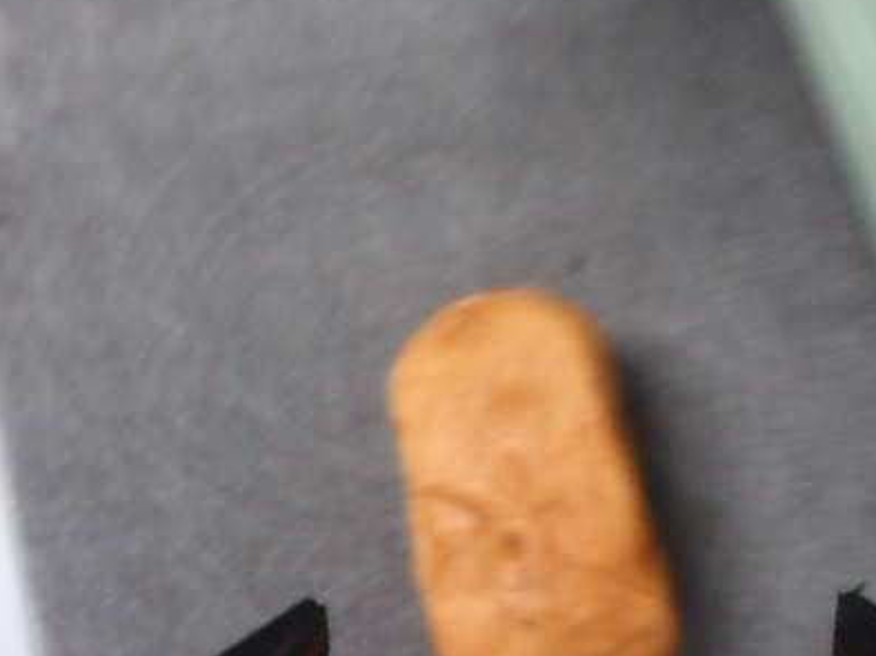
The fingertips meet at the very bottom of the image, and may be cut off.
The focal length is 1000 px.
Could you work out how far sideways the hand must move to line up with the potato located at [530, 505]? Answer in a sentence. Measured left/right from the fingertips, the potato located at [530, 505] sits 10 mm to the left.
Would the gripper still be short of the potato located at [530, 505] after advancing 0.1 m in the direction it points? nope
